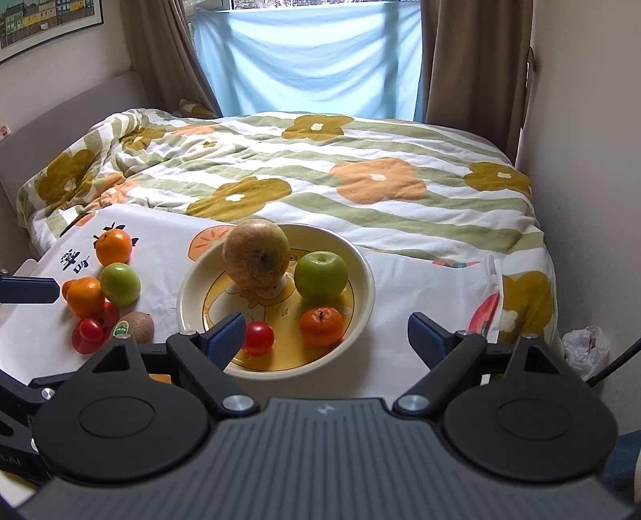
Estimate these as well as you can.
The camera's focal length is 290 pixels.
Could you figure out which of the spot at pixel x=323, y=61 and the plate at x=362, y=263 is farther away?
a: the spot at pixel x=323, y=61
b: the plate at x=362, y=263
a
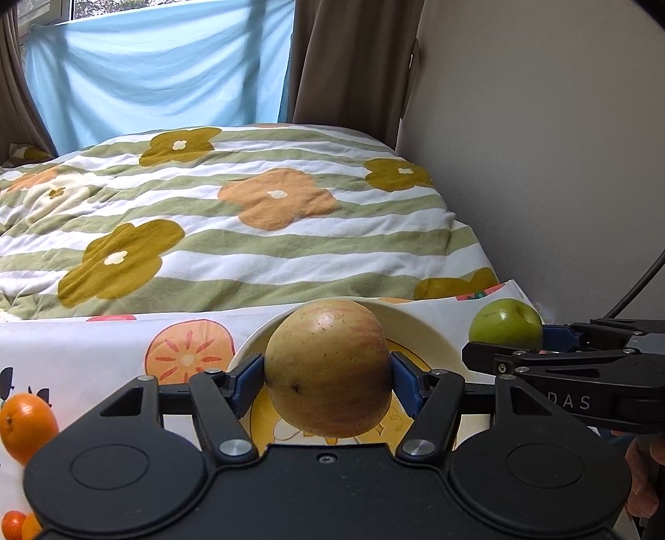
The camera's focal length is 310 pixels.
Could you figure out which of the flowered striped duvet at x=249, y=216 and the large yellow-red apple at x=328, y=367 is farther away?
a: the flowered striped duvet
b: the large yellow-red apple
a
